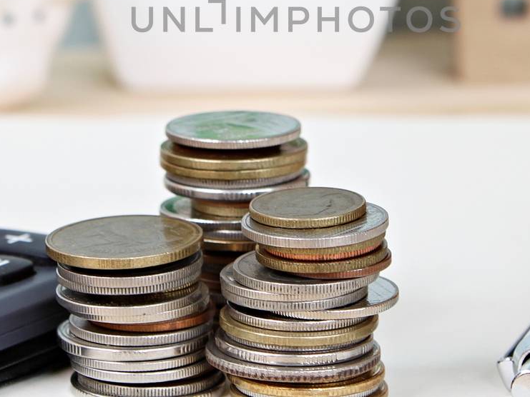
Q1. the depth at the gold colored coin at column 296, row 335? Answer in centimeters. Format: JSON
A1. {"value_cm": 30.1}

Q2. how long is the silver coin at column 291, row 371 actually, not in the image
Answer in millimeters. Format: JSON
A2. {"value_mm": 26}

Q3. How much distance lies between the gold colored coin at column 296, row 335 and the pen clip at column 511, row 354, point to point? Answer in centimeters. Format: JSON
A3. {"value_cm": 3.8}

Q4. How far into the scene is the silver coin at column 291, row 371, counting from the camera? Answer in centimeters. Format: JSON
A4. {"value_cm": 30.1}

